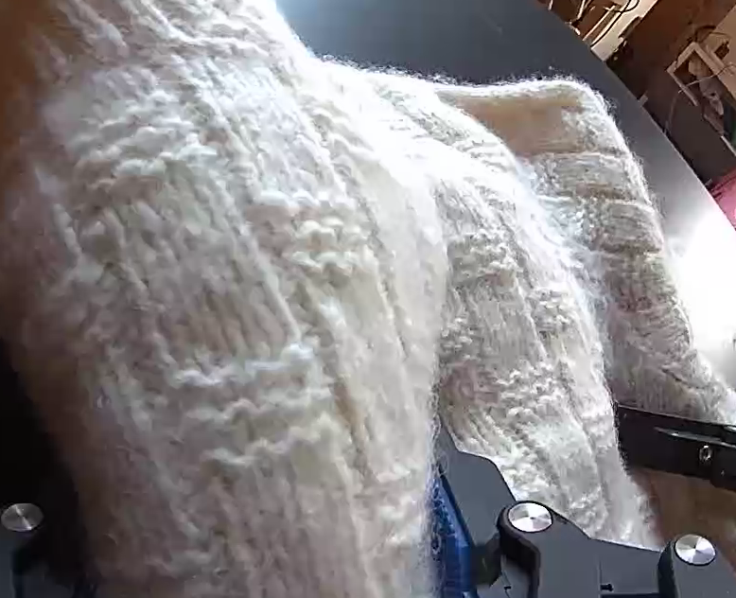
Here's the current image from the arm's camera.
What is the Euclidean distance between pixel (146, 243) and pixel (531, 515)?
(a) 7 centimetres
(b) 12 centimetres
a

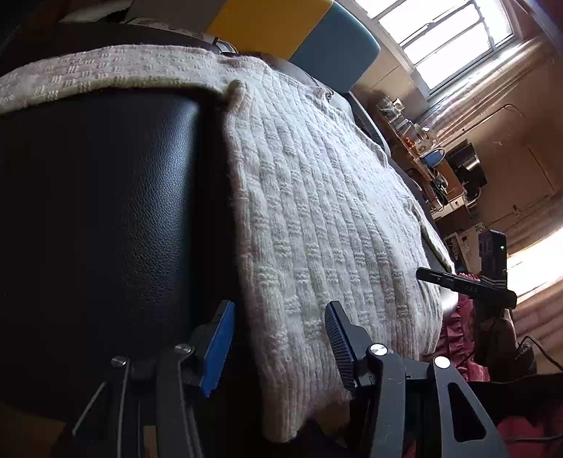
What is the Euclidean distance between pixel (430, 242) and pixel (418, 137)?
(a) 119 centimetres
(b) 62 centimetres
a

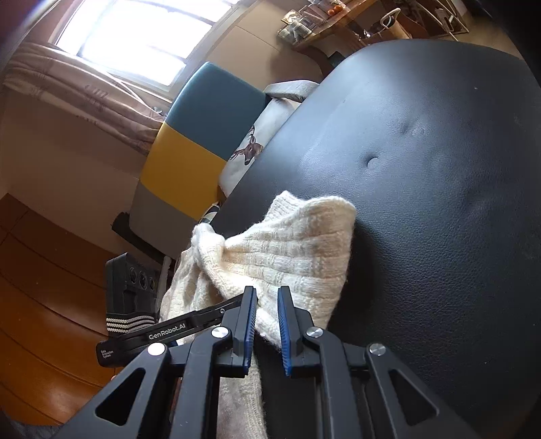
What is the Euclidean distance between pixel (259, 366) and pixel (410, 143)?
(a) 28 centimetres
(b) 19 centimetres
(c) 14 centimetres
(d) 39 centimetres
a

